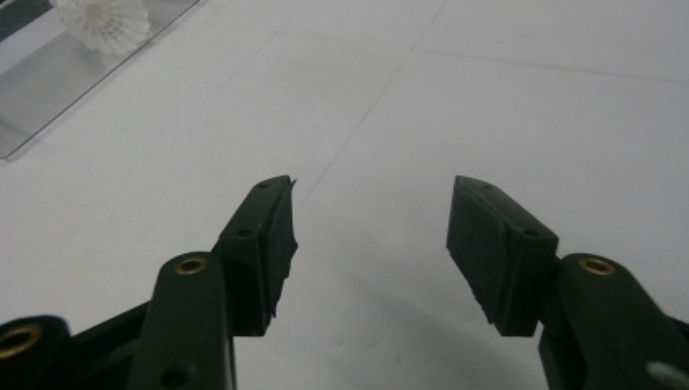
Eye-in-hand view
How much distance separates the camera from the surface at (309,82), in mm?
The camera is 237 mm from the surface at (309,82).
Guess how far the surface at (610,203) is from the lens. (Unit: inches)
5.7 in or so.
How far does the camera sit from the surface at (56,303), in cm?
It's roughly 17.9 cm from the lens.
